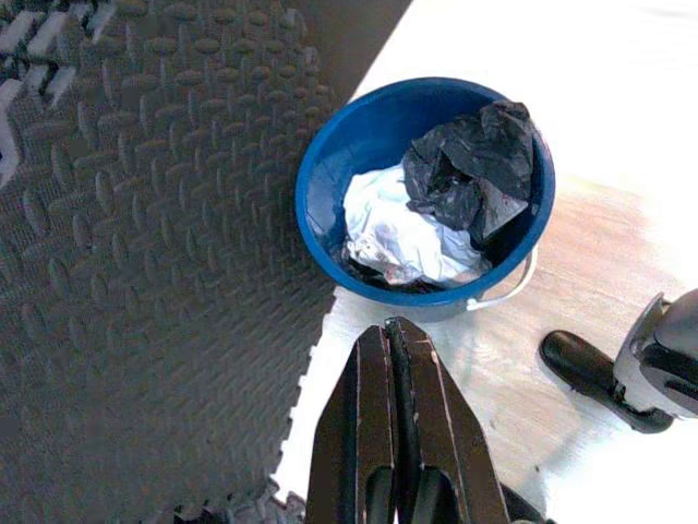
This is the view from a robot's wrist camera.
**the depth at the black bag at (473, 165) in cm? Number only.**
58.1

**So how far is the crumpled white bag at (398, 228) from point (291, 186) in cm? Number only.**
15.8

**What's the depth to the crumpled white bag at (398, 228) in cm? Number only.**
62.1

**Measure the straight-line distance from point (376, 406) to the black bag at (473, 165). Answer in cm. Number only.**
54.6

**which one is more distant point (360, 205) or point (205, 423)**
point (360, 205)

